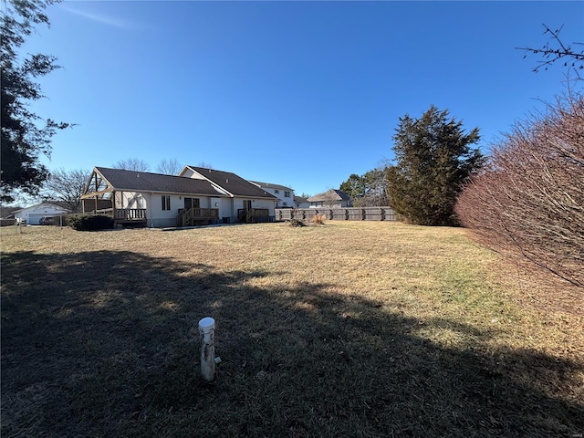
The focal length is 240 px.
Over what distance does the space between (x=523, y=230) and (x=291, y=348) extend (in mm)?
3727

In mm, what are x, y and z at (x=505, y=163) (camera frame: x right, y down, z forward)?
(3848, -993, 4352)

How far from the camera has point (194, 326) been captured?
10.6 feet

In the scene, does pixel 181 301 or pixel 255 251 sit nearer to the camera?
pixel 181 301

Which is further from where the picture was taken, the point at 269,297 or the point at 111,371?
the point at 269,297

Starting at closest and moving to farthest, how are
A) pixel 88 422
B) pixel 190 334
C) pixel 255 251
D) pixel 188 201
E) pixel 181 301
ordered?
pixel 88 422 < pixel 190 334 < pixel 181 301 < pixel 255 251 < pixel 188 201

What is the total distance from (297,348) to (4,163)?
7525mm

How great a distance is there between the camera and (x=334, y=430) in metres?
1.72

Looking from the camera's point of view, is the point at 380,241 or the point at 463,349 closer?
the point at 463,349

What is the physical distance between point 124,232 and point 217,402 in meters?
15.1

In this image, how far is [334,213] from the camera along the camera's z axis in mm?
27266

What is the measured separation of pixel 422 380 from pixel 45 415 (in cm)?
309

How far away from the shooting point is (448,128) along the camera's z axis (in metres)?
16.9

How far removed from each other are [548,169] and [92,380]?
5121 millimetres

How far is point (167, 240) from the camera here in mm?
10836

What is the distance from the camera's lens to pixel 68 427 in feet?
5.76

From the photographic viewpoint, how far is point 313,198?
5212 centimetres

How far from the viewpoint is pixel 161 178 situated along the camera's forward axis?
69.3 ft

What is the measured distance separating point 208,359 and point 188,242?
8.95 metres

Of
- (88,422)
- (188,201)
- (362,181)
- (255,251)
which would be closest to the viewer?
(88,422)

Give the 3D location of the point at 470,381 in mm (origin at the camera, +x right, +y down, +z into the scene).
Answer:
(1600, 1461, 2170)

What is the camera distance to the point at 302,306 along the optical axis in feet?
12.7

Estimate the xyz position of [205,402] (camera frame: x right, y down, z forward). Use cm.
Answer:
(-70, 150, 197)
